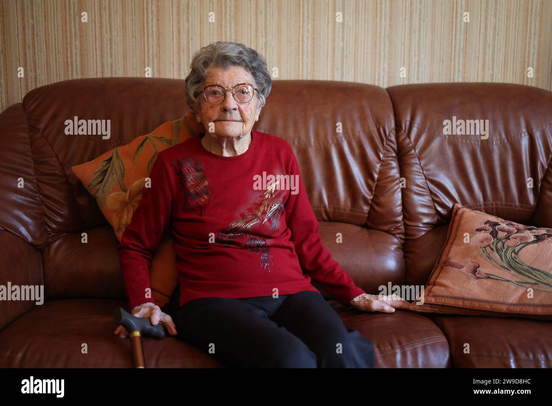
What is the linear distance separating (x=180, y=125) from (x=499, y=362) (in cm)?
134

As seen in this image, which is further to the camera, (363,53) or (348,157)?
(363,53)

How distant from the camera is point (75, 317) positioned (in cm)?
157

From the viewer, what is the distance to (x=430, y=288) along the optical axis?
1668mm

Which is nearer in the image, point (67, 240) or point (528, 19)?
point (67, 240)

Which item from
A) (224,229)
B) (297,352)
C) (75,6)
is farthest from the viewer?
(75,6)

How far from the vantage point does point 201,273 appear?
1.50 m

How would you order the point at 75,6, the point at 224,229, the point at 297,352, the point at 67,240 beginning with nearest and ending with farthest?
1. the point at 297,352
2. the point at 224,229
3. the point at 67,240
4. the point at 75,6

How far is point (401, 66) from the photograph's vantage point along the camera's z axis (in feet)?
7.67

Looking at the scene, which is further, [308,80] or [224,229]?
[308,80]

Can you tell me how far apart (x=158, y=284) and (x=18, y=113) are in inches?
37.6

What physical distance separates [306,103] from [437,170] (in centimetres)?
61

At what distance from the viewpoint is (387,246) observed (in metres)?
1.89

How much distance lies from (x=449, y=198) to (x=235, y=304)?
1035mm

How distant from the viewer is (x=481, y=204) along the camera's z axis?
1918mm

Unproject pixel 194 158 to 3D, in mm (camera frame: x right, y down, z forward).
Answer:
(-276, -150, 1584)

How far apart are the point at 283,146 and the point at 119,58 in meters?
1.11

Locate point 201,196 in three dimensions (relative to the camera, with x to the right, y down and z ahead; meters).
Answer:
(-0.24, -0.02, 1.54)

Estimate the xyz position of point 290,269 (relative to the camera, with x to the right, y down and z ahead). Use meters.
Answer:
(0.05, 0.22, 1.56)

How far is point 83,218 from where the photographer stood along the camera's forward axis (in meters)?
1.86

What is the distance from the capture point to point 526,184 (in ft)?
6.28

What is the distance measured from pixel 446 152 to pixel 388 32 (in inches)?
29.5

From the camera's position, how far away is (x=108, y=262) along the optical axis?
1771 millimetres
